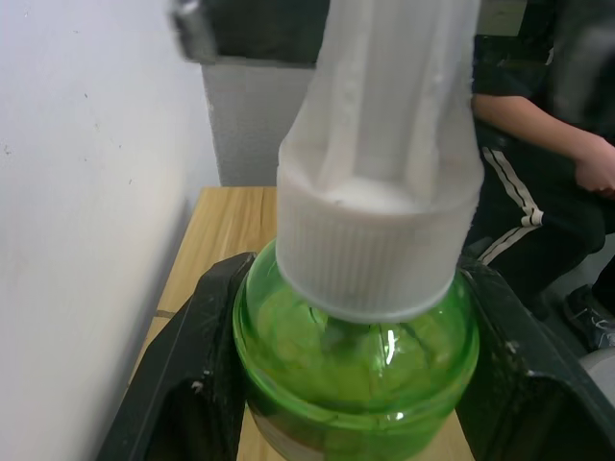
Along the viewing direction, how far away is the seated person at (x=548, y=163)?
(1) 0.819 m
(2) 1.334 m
1
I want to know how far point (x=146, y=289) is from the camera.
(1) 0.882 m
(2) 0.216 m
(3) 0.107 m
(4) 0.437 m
4
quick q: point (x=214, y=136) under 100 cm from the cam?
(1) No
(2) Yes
2
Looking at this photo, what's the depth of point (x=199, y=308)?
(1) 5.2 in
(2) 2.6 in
2
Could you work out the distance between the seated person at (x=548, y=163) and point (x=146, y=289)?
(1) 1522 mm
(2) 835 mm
2
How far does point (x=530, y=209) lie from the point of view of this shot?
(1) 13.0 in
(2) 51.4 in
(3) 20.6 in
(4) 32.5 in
4
